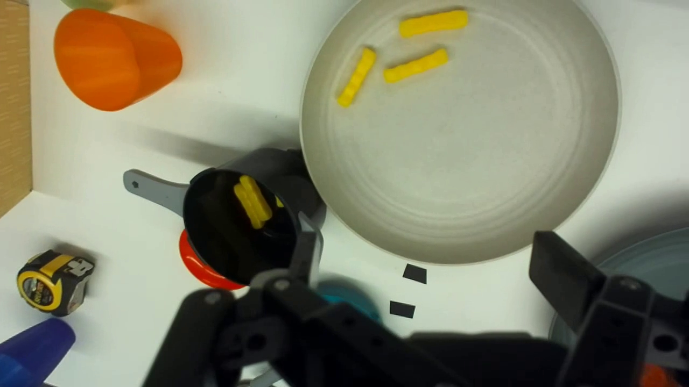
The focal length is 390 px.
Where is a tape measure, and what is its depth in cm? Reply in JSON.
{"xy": [54, 276], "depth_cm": 46.5}
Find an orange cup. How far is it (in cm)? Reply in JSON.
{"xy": [118, 57], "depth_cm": 36.9}
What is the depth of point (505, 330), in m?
0.42
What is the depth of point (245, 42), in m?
0.36
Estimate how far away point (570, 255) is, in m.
0.13
